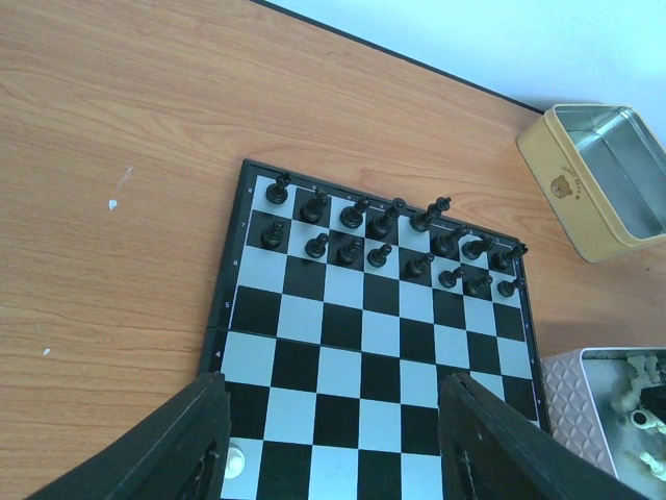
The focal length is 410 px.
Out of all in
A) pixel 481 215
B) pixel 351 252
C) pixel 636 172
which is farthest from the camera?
pixel 636 172

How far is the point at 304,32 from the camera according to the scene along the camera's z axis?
45.0 centimetres

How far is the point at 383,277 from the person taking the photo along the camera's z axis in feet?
1.081

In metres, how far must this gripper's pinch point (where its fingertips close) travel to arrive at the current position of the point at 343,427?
0.190

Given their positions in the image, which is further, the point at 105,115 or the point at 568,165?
the point at 568,165

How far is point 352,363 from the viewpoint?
28.8 cm

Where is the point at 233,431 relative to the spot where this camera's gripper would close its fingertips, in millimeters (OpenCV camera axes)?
(-59, 73, 148)

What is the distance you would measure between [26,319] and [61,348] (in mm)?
28

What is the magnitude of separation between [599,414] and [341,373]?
26.1 centimetres

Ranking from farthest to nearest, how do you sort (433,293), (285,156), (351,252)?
1. (285,156)
2. (433,293)
3. (351,252)

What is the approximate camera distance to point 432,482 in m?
0.272

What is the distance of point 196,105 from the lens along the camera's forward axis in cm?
35.5

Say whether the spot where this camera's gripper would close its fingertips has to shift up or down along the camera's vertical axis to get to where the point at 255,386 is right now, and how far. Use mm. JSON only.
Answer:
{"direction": "down", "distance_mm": 51}

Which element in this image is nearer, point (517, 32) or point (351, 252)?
point (351, 252)

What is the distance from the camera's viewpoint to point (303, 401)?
0.869 feet

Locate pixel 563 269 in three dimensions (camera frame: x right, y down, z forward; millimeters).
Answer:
(255, 20, 441)

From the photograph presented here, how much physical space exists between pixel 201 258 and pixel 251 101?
0.169m

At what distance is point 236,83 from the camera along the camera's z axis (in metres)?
0.383

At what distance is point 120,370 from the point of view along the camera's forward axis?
24.9 centimetres

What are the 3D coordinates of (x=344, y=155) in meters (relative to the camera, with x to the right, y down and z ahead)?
(0.015, -0.092, 0.394)

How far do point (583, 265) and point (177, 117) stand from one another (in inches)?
17.66

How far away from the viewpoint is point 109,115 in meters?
0.321

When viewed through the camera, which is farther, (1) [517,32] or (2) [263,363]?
(1) [517,32]

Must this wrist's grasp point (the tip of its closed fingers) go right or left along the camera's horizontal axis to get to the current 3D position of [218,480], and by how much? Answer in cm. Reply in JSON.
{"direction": "left", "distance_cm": 2.7}

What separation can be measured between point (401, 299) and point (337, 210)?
0.090 metres

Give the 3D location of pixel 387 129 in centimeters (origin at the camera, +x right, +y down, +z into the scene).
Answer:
(6.2, -12.9, 43.2)

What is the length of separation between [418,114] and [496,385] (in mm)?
300
